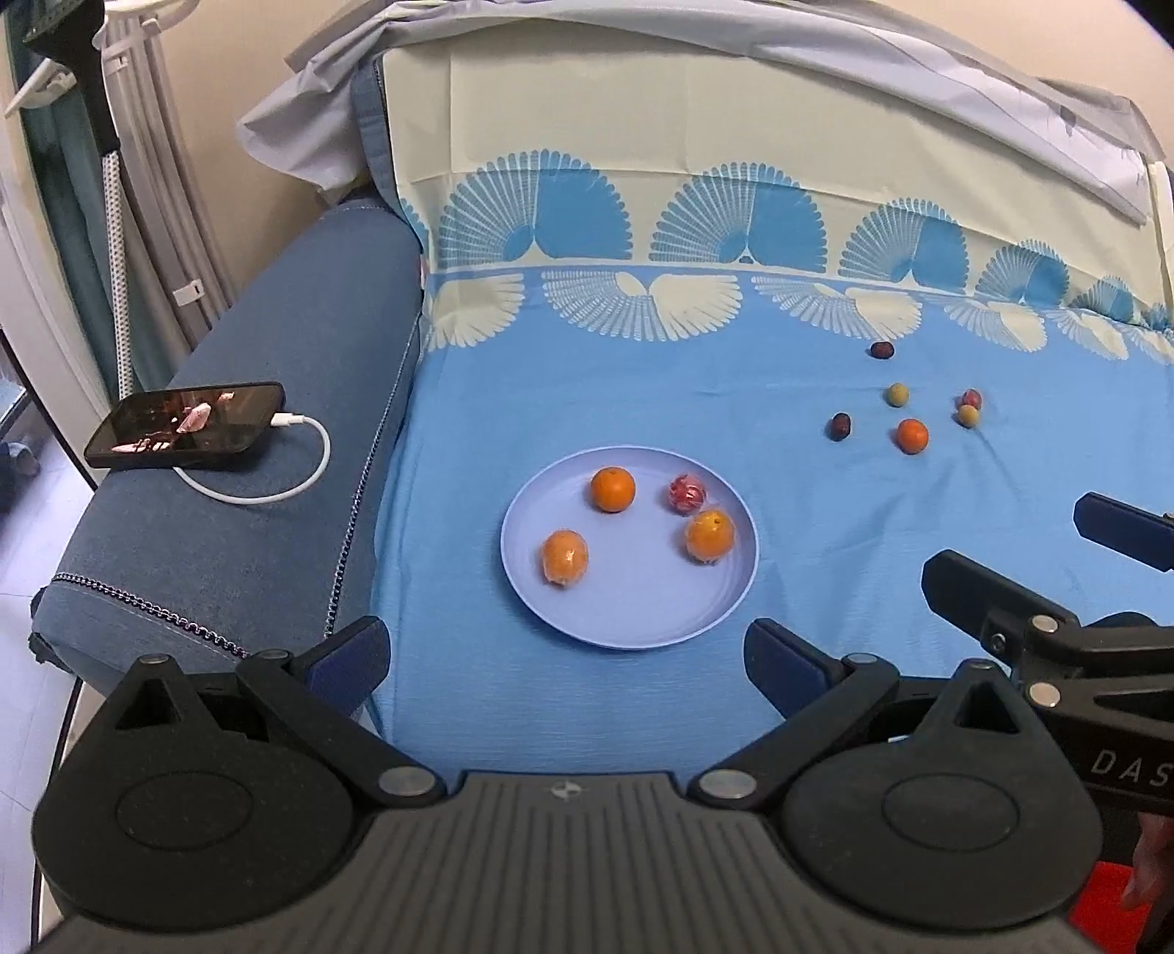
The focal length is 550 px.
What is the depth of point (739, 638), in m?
0.371
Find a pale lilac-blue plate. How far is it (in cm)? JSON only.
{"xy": [704, 624], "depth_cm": 37.6}
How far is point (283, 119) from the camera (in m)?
0.532
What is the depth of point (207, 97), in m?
0.628
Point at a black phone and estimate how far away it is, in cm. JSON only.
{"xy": [183, 425], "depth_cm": 30.5}
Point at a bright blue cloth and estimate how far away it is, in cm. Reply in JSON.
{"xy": [660, 382], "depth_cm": 58.9}
